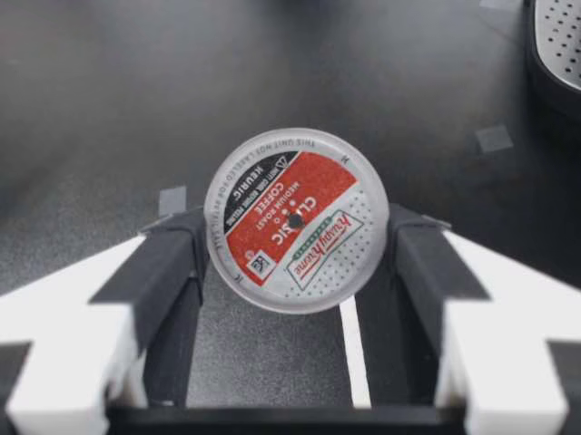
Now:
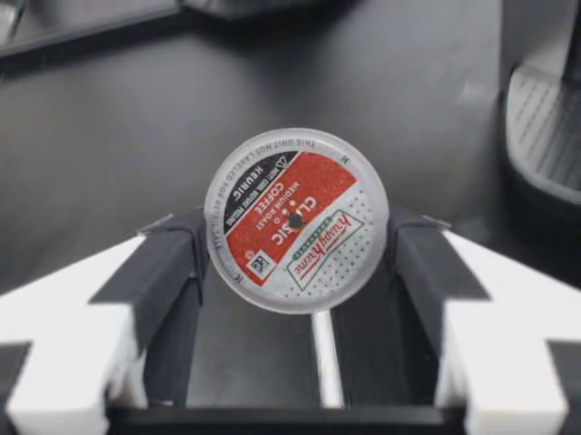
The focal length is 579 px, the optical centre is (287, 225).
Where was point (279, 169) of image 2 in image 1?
moved
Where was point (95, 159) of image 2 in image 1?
[96, 71]
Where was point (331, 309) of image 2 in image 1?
hidden
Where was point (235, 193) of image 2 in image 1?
moved
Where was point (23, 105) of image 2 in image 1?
[19, 17]
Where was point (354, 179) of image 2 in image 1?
moved
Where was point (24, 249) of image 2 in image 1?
[23, 162]
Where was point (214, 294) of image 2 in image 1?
hidden
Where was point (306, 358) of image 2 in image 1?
hidden
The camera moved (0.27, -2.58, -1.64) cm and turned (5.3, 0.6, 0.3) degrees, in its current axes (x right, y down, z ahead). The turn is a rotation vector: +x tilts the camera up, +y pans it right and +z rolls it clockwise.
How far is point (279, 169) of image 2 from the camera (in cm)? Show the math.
Match in image 1: it moved, so can't triangulate
Depth ≈ 12.2 cm
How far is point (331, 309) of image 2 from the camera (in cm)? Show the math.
Match in image 1: hidden, so can't triangulate
Depth ≈ 37.7 cm
